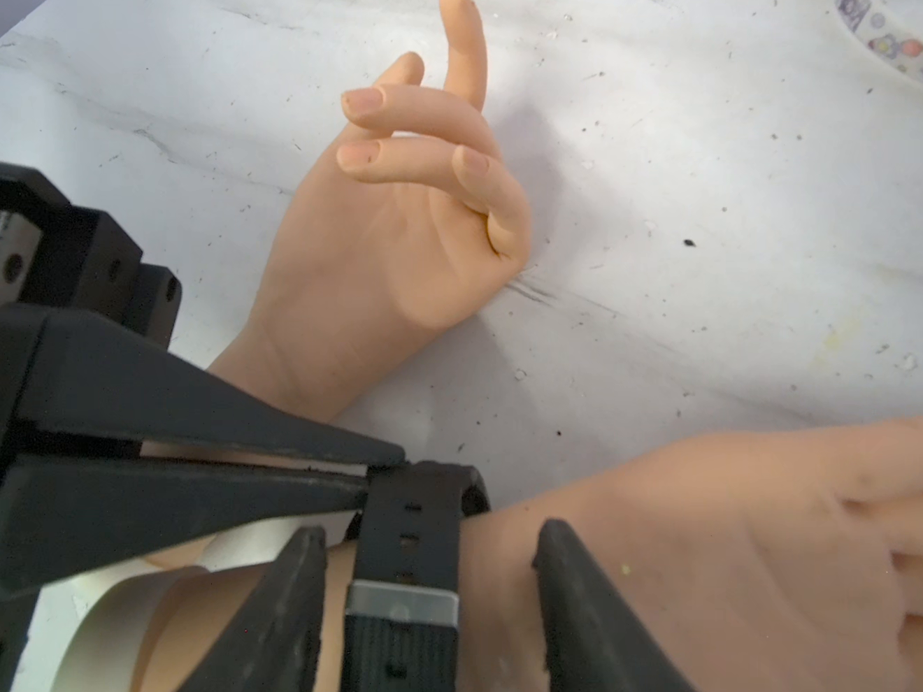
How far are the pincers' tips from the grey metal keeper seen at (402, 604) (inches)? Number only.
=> 0.4
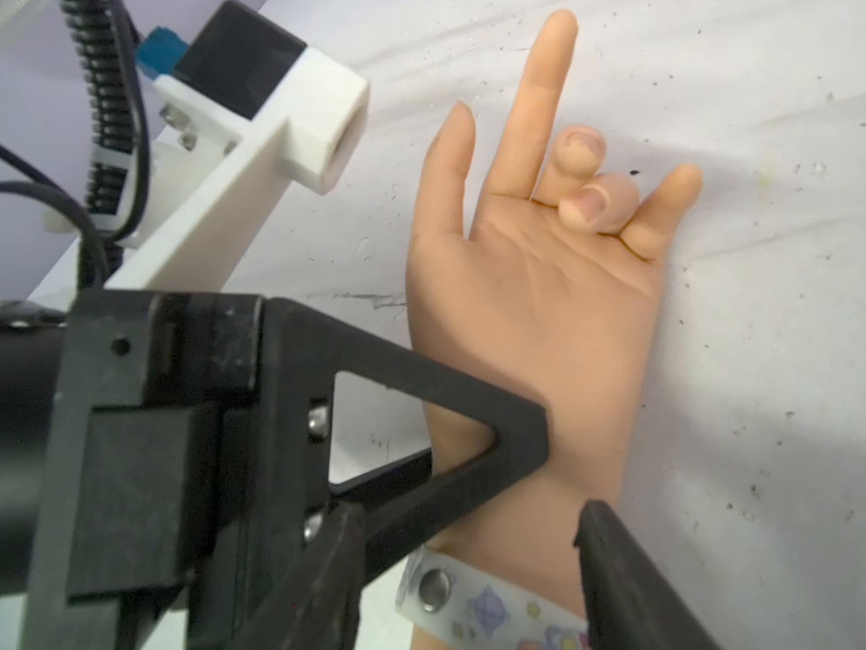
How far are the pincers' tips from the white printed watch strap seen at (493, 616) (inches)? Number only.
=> 1.4
